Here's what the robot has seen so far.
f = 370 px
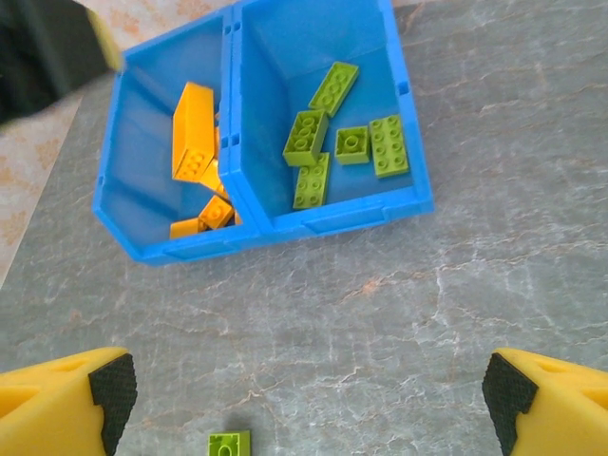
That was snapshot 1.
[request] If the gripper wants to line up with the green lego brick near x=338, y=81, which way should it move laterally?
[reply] Right
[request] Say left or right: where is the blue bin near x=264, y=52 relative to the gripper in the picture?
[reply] Left
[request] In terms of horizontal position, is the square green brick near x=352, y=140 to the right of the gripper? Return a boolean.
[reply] True
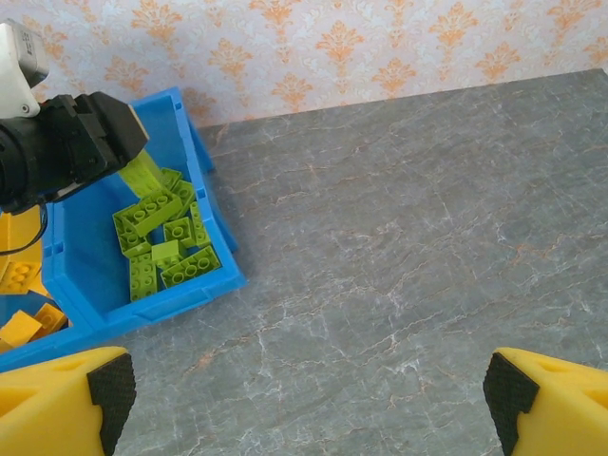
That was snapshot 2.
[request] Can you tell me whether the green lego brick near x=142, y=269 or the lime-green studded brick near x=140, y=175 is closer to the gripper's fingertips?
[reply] The lime-green studded brick
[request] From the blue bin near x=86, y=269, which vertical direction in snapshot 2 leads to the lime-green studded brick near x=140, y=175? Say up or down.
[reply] Up
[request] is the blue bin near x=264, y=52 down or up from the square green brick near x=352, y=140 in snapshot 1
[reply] Up
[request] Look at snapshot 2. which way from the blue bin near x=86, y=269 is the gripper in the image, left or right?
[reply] Right
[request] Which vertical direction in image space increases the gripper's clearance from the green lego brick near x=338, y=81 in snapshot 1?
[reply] Down
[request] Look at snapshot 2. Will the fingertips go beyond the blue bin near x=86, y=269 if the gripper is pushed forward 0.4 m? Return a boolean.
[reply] True
